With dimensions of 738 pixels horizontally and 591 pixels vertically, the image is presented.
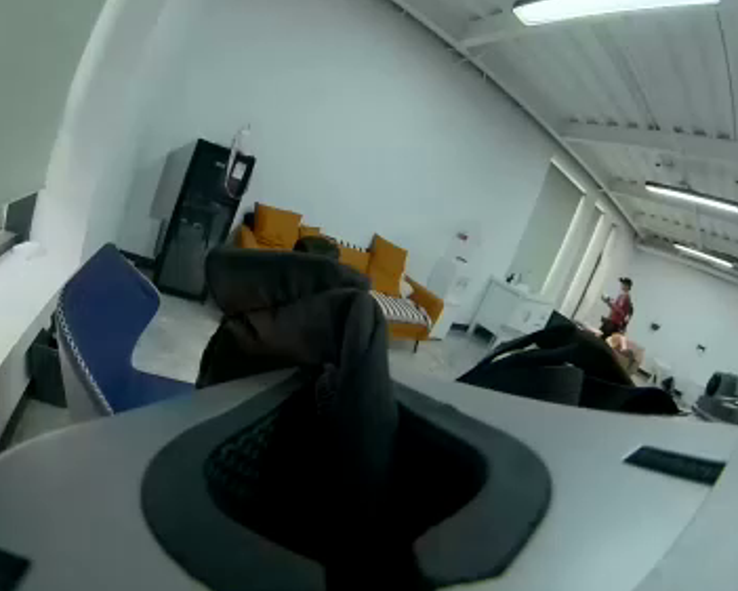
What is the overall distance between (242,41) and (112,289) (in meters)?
1.988

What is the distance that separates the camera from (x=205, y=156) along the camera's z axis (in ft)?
5.163

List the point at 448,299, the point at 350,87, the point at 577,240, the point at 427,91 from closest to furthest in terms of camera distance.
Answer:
the point at 350,87 → the point at 427,91 → the point at 448,299 → the point at 577,240

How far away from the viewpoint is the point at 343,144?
2.257 metres

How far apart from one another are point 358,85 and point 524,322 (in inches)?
130.74

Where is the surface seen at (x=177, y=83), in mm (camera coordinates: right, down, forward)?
(-1233, -1323, 1509)

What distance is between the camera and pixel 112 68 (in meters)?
0.728

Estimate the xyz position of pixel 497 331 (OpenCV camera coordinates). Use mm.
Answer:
(1526, 461, 3830)

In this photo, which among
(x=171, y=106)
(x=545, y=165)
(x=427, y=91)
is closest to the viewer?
(x=171, y=106)

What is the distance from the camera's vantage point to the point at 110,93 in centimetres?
77.3

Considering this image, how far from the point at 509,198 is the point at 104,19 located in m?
3.851

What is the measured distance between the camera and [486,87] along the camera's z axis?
2644 millimetres

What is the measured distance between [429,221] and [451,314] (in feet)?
3.077

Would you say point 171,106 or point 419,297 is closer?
point 171,106

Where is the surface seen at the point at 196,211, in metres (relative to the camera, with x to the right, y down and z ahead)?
(-1.043, -0.475, 1.702)

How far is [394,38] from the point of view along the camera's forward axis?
2.024 m

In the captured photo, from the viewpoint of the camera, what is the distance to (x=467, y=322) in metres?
4.038

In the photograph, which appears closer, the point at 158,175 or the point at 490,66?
the point at 158,175

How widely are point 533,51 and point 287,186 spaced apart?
95.48 inches

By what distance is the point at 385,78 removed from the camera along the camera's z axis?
2.158 m

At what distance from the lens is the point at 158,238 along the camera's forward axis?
6.328 ft

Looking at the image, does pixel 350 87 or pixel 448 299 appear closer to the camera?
pixel 350 87

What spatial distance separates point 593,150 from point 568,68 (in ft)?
6.198
